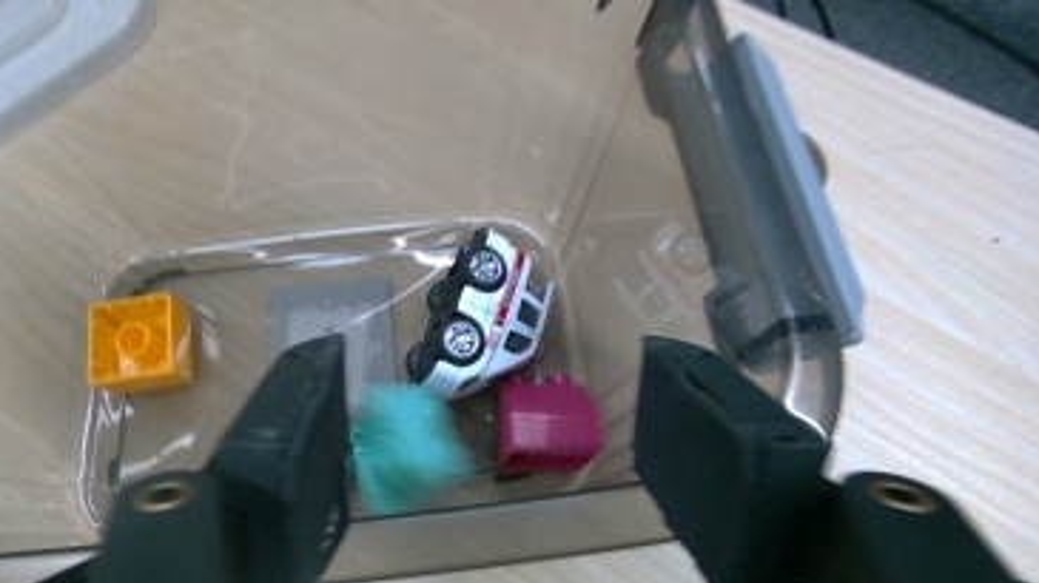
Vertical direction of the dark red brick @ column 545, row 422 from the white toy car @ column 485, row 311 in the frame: down
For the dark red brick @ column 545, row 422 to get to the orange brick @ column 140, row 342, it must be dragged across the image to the left.
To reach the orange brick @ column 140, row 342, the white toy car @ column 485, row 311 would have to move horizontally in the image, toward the left.
